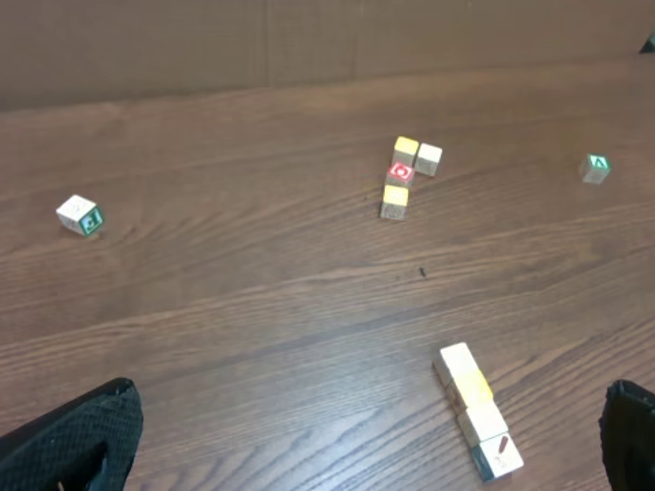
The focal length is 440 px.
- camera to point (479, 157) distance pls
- 657 millimeters.
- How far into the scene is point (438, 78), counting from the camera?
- 777 millimeters.
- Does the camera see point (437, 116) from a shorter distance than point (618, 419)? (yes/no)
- No.
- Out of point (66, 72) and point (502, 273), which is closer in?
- Point (502, 273).
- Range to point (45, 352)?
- 441 millimeters.
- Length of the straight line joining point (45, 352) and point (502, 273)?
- 496 millimeters.
